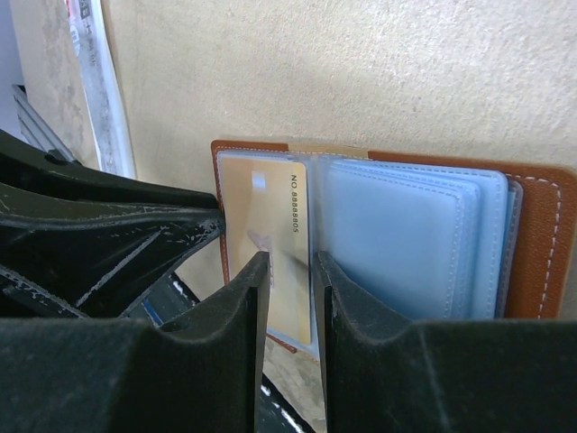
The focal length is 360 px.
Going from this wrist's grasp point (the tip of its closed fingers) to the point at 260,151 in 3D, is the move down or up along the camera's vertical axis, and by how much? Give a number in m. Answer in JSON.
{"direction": "up", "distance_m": 0.048}

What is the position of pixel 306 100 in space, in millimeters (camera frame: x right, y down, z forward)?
(5, -48, 141)

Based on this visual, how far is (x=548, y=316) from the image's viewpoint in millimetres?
94

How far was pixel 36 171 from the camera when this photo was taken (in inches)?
5.86

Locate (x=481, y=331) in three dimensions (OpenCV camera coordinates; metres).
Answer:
(0.018, 0.010, 0.033)

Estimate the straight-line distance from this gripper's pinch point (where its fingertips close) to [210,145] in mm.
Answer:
88

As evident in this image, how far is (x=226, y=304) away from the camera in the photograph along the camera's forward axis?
0.089 metres

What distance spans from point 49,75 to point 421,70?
0.457 meters

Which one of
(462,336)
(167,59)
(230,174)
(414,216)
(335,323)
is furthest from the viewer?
(167,59)

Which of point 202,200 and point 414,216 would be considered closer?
point 414,216

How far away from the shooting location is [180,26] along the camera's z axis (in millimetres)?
191

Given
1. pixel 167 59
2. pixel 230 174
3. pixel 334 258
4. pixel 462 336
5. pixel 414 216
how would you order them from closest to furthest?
pixel 462 336 → pixel 414 216 → pixel 334 258 → pixel 230 174 → pixel 167 59

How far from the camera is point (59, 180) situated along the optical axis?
0.154 meters

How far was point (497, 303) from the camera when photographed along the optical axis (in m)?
0.099

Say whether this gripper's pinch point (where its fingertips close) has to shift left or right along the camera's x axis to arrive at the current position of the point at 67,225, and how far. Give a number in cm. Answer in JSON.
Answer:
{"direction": "left", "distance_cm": 8.8}

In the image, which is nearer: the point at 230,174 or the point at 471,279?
the point at 471,279

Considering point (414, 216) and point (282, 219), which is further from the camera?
point (282, 219)

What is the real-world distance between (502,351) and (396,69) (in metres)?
0.100

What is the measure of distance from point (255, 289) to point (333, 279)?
0.079 ft

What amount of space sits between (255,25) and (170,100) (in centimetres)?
9.0

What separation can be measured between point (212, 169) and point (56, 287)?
96mm

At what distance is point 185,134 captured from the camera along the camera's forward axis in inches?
8.43

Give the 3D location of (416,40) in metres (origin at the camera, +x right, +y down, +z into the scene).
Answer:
(0.037, -0.054, 0.105)

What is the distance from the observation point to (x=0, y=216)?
121mm

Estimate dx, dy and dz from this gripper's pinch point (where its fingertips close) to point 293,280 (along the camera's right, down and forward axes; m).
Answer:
(0.001, 0.011, 0.013)

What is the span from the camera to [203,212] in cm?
18.0

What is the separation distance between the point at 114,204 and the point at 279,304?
3.52 inches
